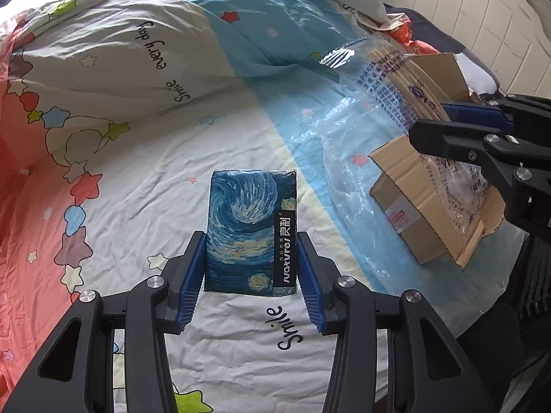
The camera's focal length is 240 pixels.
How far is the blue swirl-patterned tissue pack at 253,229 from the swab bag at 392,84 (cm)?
roughly 10.3 cm
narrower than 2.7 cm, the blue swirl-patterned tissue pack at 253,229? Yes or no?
no
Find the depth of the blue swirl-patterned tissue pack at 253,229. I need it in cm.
roughly 11.0 cm
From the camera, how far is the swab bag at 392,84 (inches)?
roughly 3.9 in
